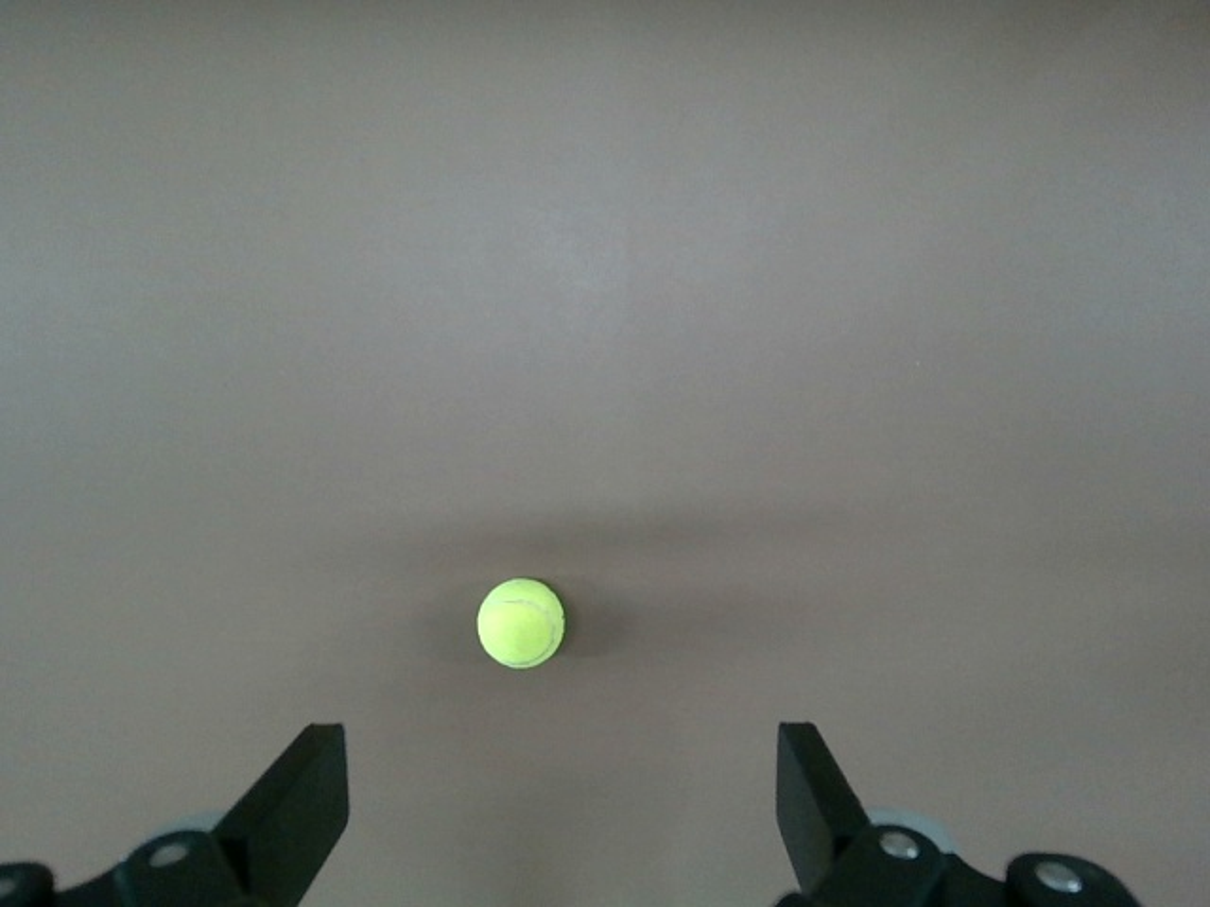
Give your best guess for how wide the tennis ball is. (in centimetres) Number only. 6.7
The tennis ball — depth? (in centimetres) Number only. 54.5
